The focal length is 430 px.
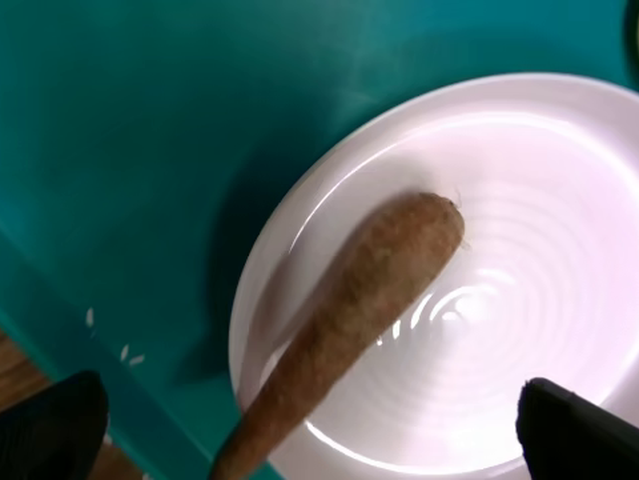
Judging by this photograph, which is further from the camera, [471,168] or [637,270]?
[637,270]

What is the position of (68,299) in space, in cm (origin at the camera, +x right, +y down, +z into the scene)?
(-9.4, 2.2, 15.9)

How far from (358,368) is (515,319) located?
0.065 m

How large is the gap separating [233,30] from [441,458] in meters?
0.189

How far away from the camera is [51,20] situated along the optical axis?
0.130 meters

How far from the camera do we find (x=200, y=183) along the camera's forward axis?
0.149 m

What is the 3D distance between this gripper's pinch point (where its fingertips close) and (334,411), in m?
0.088

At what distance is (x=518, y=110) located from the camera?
13.8cm

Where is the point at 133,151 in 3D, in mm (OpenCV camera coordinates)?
(-62, -30, 144)

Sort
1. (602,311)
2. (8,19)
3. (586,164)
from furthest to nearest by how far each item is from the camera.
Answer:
1. (602,311)
2. (586,164)
3. (8,19)

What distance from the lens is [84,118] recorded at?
140 mm

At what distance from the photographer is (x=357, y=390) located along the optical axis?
0.574ft

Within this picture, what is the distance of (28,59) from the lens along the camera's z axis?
0.436ft

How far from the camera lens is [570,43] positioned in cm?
14.2

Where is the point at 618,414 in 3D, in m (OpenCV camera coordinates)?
(0.130, 0.076, 0.188)

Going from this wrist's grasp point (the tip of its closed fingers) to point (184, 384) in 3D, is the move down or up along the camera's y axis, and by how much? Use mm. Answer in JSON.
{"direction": "down", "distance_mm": 25}

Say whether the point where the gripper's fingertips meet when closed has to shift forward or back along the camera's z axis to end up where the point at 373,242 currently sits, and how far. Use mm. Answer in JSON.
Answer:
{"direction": "forward", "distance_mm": 41}

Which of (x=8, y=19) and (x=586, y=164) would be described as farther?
(x=586, y=164)

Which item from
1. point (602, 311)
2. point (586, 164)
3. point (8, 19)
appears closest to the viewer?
point (8, 19)

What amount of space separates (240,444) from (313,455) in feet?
0.147

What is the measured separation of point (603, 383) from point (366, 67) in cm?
16.5

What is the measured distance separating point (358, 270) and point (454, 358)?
0.229 feet

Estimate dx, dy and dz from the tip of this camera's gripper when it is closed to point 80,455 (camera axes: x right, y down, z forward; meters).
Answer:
(-0.045, 0.009, -0.011)

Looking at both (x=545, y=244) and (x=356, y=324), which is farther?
(x=545, y=244)

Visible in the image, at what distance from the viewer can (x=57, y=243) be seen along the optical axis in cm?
15.2

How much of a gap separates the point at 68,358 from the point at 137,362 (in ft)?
0.081

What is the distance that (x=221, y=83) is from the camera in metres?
0.139
